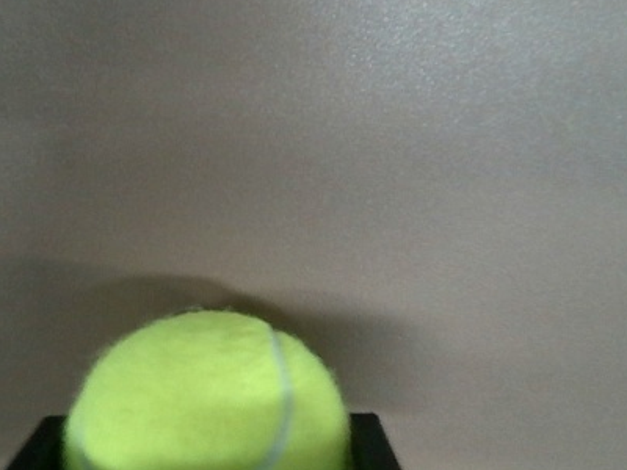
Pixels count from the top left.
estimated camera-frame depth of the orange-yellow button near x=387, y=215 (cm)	Not visible.
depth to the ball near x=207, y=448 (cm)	12.3
